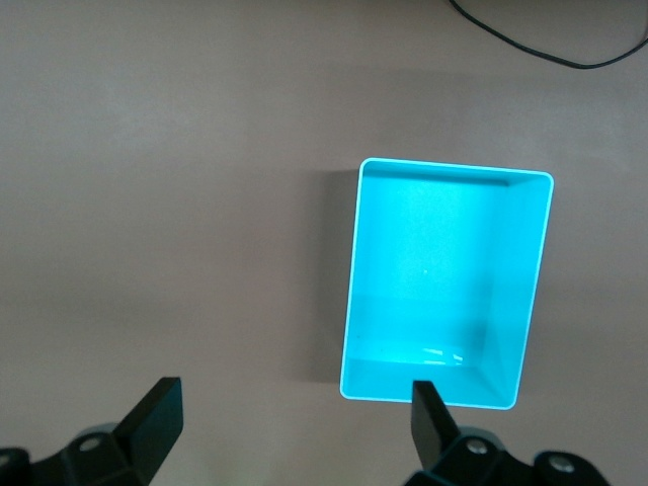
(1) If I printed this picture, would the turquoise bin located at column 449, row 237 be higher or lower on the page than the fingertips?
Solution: Higher
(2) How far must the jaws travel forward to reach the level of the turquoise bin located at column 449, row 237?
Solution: 402 mm
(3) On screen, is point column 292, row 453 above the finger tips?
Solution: No
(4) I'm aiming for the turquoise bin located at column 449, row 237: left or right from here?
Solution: Right
